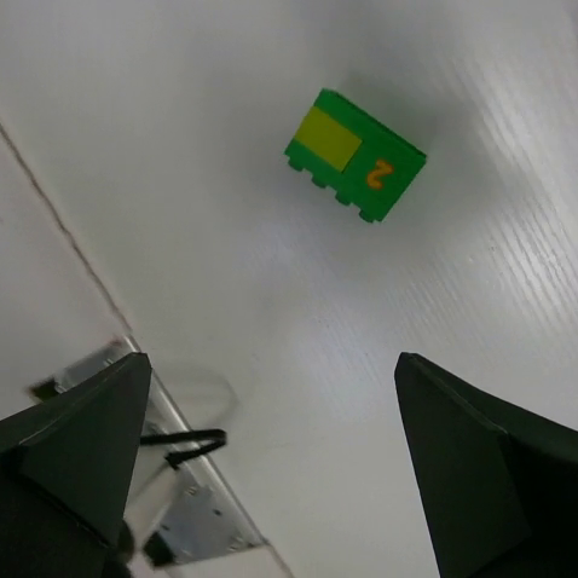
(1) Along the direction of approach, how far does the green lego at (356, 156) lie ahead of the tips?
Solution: approx. 13.0 centimeters
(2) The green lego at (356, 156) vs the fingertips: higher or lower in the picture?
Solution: higher
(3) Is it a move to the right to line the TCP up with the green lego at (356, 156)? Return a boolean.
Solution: true
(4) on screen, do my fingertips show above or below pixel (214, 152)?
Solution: below
